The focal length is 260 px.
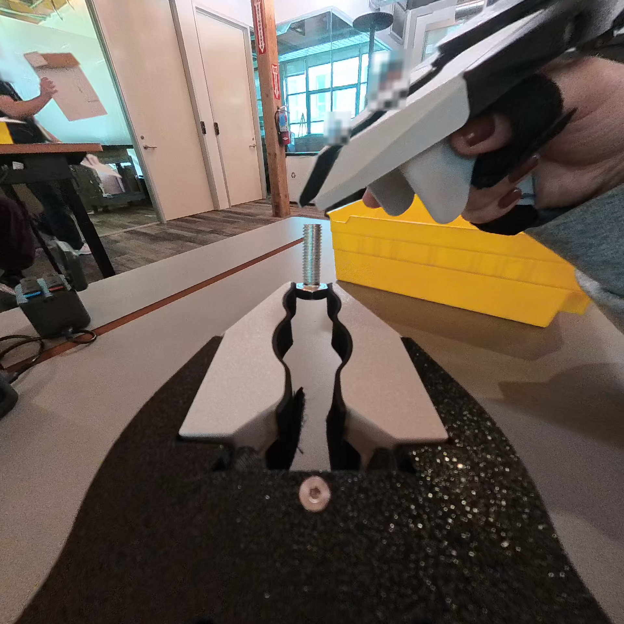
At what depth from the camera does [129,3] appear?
9.181 feet

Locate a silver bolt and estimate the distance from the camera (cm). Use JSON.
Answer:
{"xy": [312, 253], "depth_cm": 12.9}

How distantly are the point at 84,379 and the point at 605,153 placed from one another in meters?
0.40

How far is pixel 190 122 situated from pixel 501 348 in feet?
15.47

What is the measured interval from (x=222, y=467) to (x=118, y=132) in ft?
14.14

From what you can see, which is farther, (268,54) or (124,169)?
(124,169)

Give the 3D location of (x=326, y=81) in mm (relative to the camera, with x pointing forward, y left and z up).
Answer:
(4877, -263, 4302)

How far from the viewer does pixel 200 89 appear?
3.58 m

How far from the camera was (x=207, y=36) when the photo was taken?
3.50 m

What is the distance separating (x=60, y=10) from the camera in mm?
2462

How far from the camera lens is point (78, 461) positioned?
17.9cm

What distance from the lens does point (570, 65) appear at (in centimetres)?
10.5

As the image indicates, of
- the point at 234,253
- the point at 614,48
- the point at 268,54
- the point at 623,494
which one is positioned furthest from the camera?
the point at 614,48

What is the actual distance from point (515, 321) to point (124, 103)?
4.23 metres

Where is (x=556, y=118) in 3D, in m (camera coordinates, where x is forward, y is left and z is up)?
(0.100, -0.094, 0.074)

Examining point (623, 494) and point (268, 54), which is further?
point (268, 54)

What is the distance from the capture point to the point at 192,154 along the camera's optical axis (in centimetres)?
378.3

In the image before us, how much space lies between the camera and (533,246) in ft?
0.82
